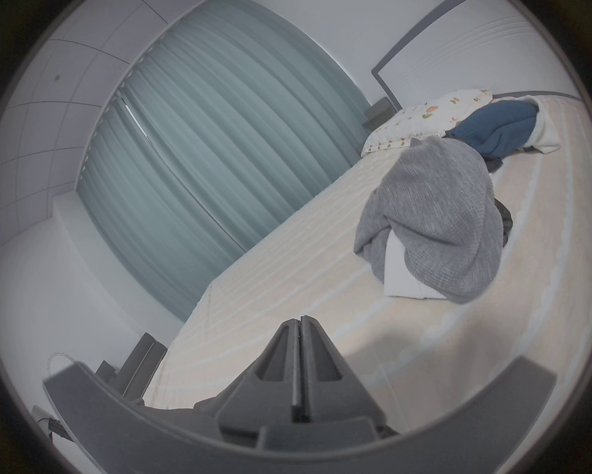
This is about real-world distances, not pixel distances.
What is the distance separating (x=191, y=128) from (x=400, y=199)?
1.59 meters

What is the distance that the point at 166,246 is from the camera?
144.7 centimetres

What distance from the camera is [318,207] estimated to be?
0.77 meters

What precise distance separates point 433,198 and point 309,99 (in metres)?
1.42

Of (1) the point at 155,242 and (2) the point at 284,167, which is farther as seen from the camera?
(1) the point at 155,242

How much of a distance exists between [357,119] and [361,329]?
1.59 meters

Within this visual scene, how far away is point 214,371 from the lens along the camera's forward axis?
287 millimetres

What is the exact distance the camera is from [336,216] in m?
0.52

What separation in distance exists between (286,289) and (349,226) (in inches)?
9.12

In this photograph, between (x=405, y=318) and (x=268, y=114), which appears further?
(x=268, y=114)

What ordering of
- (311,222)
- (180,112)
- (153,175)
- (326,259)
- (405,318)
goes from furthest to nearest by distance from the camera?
(153,175) → (180,112) → (311,222) → (326,259) → (405,318)

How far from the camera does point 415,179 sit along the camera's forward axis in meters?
0.15

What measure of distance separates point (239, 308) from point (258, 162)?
3.649 ft

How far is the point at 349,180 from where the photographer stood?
0.75m

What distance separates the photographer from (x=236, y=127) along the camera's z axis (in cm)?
108.7

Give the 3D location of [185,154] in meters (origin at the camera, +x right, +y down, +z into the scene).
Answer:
(-0.956, -0.710, 1.118)

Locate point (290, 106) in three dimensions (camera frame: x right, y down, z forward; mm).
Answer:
(-40, -1043, 1066)

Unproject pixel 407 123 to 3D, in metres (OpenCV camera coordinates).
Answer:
(0.451, -0.456, 0.478)

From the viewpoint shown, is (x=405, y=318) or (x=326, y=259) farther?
(x=326, y=259)

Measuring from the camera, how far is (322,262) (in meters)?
0.37

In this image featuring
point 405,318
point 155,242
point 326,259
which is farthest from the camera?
point 155,242

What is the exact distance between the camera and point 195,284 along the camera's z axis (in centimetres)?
164.5

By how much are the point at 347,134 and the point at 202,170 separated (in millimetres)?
1282
